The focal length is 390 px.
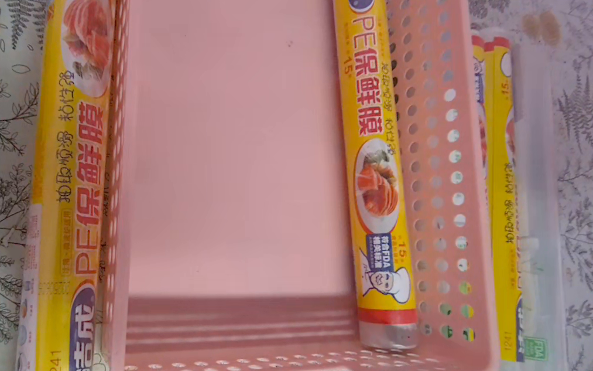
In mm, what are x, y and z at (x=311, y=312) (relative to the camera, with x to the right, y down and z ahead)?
(9, 90, 304)

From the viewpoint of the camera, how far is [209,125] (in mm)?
281

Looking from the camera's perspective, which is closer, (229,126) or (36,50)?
(36,50)

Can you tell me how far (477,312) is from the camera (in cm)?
29.0

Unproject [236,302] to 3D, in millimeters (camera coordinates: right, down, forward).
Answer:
(-43, 77, 269)

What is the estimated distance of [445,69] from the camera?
1.094ft

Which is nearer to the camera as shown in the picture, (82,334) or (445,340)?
(82,334)

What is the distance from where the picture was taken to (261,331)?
27.7 cm

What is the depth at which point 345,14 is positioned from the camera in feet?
1.126

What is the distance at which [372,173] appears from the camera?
318 mm

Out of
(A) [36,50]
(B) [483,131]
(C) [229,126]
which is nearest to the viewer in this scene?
(A) [36,50]

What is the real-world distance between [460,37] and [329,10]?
0.345 feet

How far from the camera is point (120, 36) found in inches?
7.82

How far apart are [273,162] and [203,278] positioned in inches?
3.94

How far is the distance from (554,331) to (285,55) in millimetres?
375

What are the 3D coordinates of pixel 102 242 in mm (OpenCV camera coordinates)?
(-106, 29, 197)

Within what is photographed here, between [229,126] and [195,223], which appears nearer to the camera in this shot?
[195,223]

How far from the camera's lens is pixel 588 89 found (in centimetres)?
60.6

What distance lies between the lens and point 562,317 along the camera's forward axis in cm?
47.4

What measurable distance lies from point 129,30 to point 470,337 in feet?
0.899

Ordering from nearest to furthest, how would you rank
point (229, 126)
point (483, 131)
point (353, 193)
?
point (229, 126)
point (353, 193)
point (483, 131)

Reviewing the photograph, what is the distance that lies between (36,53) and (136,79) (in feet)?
0.345

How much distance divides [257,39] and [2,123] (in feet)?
0.644
